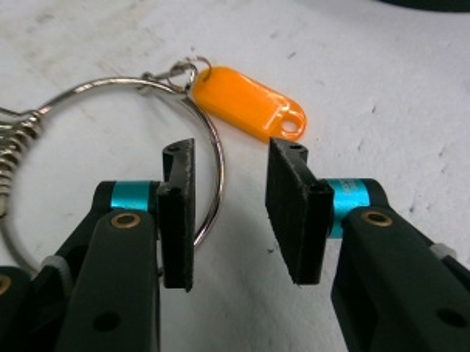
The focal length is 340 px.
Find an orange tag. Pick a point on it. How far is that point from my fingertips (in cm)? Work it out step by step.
Where the fingertips would meet: at (231, 205), depth ≈ 11.2 cm
Orange tag: at (230, 96), depth ≈ 12.9 cm
Forward = object depth - fingertip depth = 12.9 - 11.2 = 1.7 cm
Right of the fingertips ≈ 0.1 cm
Down from the fingertips ≈ -4.1 cm
Straight-line distance = √(forward² + right² + down²) = √(1.7² + 0.1² + (-4.1)²) = 4.4 cm
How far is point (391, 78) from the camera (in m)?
0.138
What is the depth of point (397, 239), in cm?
6.3
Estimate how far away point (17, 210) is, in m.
0.122
